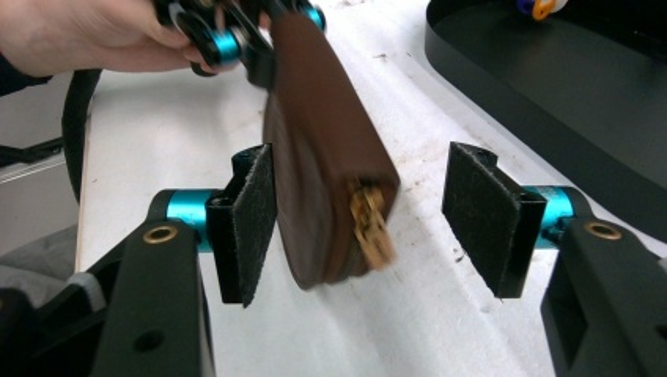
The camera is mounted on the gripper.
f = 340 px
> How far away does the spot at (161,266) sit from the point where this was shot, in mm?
Approximately 60 mm.
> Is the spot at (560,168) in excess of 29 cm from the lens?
No.
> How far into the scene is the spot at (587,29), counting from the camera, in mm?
282 mm from the camera.
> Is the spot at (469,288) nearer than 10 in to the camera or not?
Yes.
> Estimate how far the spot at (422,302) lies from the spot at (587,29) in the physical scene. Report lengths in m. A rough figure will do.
Looks like 0.28 m.
